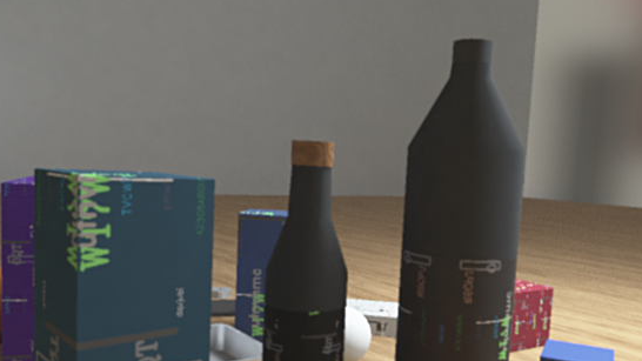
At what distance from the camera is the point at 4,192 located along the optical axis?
0.51m

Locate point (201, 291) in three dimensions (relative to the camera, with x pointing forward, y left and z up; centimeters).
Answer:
(32.0, 6.3, -5.9)

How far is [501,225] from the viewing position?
408 millimetres

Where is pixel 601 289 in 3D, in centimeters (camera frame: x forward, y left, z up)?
(110.9, -54.6, -21.2)

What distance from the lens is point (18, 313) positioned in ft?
1.68

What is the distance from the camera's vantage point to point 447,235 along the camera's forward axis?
16.04 inches

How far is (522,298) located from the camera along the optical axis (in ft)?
2.28

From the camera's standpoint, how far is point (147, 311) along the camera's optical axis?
0.989 ft

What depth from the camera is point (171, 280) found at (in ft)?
1.01

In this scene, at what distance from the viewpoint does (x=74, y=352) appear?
283 mm

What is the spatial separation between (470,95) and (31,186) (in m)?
0.36

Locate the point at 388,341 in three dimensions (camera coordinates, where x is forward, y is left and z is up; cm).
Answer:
(72.2, -8.4, -20.0)

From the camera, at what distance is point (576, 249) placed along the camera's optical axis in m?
1.71
